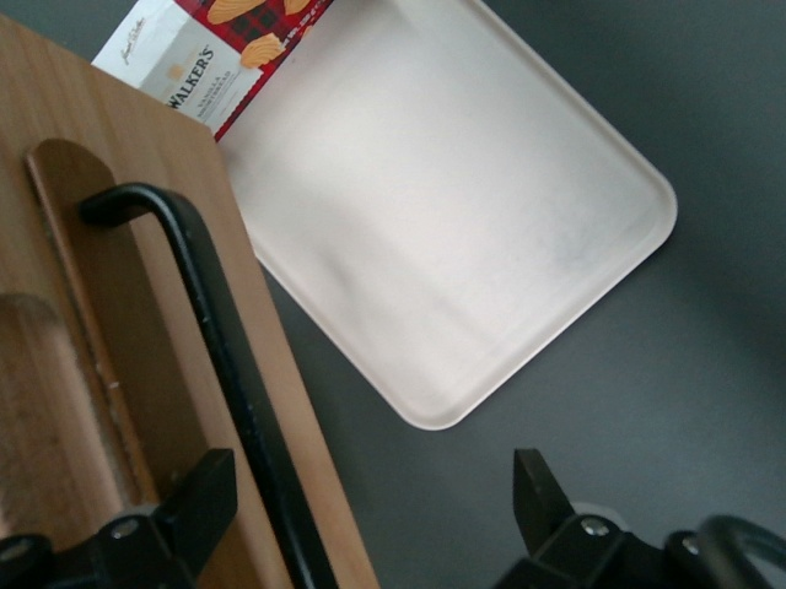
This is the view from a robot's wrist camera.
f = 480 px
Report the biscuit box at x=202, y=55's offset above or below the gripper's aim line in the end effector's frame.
199mm up
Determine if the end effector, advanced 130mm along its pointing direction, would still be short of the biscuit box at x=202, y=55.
Yes
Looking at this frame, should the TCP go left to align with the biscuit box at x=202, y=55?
Yes
